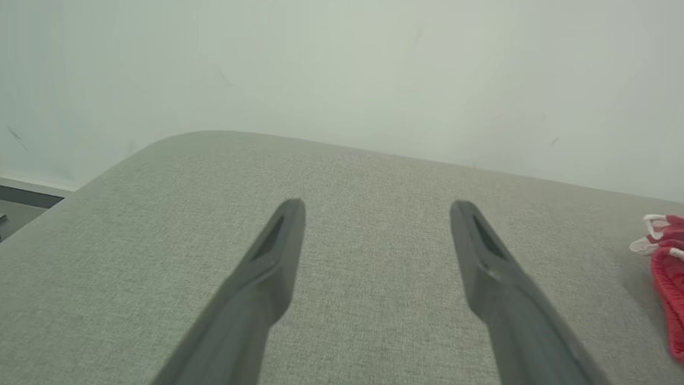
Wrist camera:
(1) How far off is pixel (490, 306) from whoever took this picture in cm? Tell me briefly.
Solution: Looks like 7.8 centimetres.
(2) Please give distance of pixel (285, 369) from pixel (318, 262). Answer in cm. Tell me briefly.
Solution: Around 8.7 centimetres, point to point.
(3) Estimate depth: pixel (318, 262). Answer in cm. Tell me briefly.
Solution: Roughly 27.8 centimetres from the viewpoint.
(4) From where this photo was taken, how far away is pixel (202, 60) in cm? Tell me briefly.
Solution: 63.7 centimetres, roughly.
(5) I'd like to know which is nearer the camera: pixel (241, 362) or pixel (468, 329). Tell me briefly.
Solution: Pixel (241, 362) is closest.
